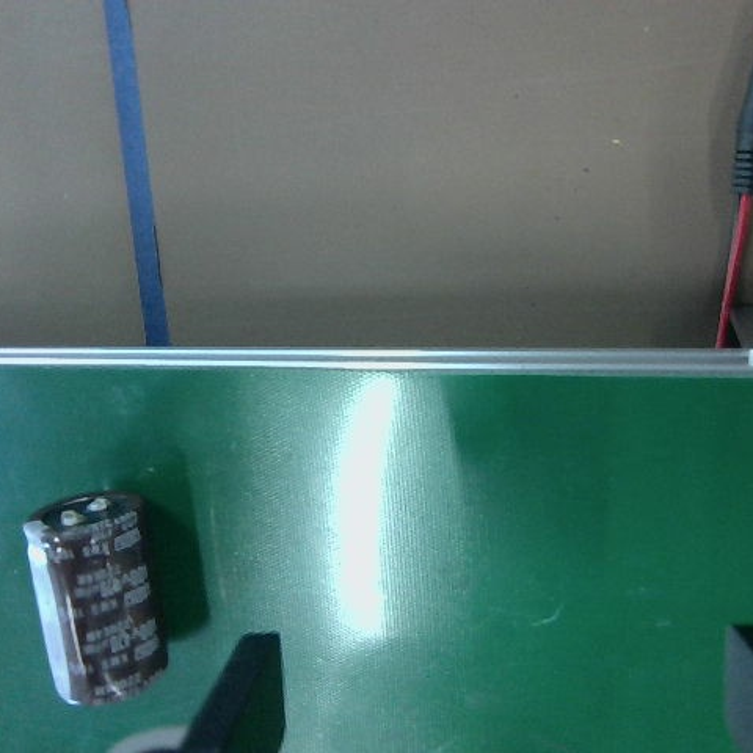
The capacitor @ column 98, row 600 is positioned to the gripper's left.
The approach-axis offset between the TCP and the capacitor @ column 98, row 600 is 3 cm.
